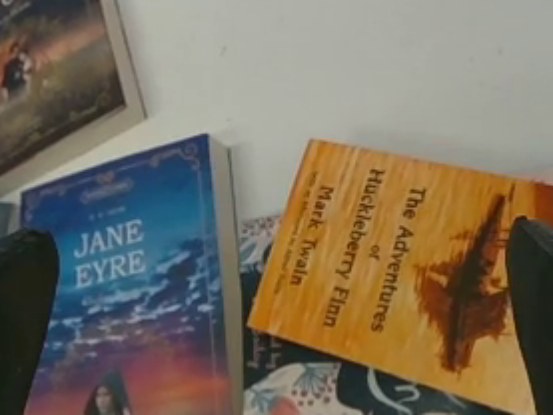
Please tell me the depth of pixel [198, 254] as seen from the camera. Give it in cm. 45.3
What's the camera depth reading for the floral book seen at [344, 408] in cm? 40.0
Depth to pixel [142, 60], please. Give it in cm. 54.4
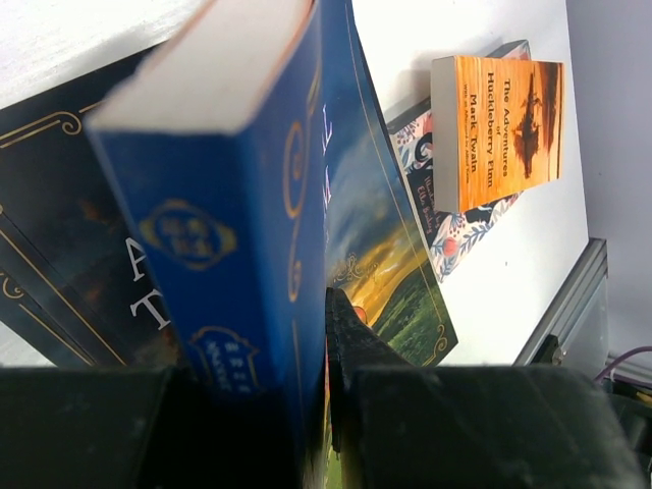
Please tell me the depth of the blue book seen at [235, 204] as seen from the camera. Give it in cm. 3.8
What's the camera depth reading for pixel [585, 107] in cm? 51.9
Depth to pixel [105, 24], please. Give it in cm. 16.6
